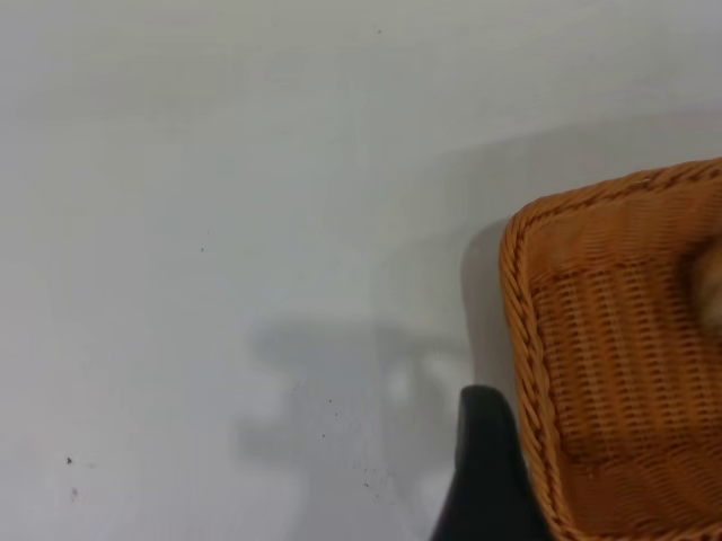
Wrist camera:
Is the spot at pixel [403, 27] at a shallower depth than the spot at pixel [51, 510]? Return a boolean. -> false
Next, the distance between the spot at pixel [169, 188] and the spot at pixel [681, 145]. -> 34.1 cm
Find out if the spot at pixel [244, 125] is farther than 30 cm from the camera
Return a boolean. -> true
